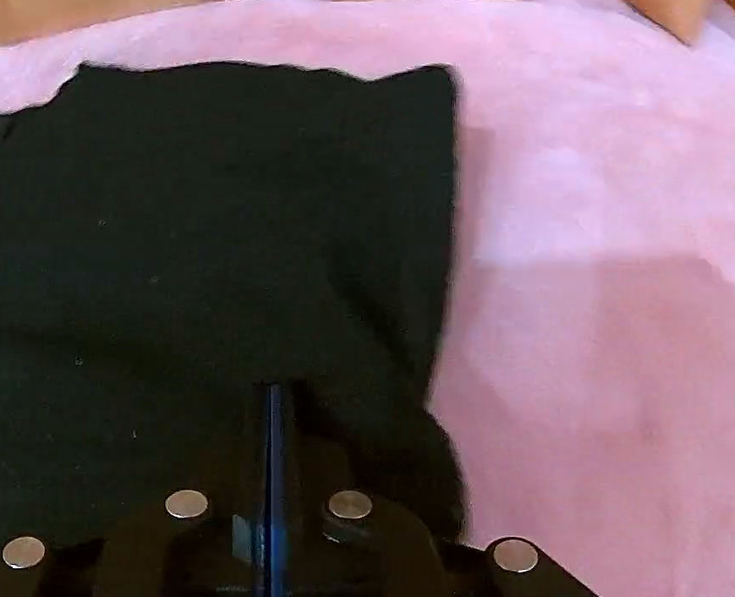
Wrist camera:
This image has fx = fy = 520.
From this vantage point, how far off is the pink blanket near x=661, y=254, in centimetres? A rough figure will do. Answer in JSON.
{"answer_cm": 10}
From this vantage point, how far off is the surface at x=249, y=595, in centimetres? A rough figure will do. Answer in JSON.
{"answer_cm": 7}
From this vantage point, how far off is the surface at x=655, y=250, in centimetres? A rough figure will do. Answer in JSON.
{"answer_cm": 10}
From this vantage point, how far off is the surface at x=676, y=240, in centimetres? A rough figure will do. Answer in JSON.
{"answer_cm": 10}
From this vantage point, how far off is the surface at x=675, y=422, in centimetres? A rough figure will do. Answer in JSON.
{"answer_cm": 9}
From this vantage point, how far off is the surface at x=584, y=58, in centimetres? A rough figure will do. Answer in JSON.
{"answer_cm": 13}
